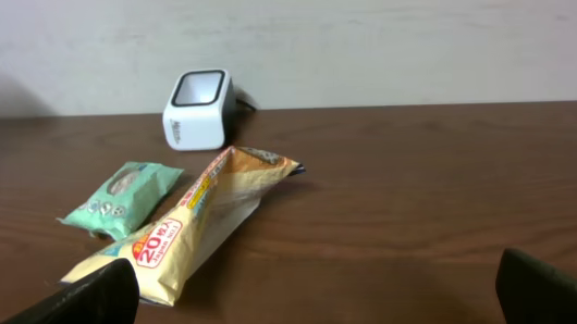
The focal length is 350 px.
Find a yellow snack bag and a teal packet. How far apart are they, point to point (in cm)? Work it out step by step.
Yellow snack bag: pixel (167, 249), depth: about 24.7 cm
Teal packet: pixel (115, 209), depth: about 35.9 cm
Difference in the image plane: about 9.9 cm
Depth difference = 35.9 - 24.7 = 11.2 cm
Distance = sqrt(difference in the image plane^2 + depth difference^2) = sqrt(9.9^2 + 11.2^2) = 14.9 cm
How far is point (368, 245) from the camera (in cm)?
33.0
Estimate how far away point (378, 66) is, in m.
0.576
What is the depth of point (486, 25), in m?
0.526
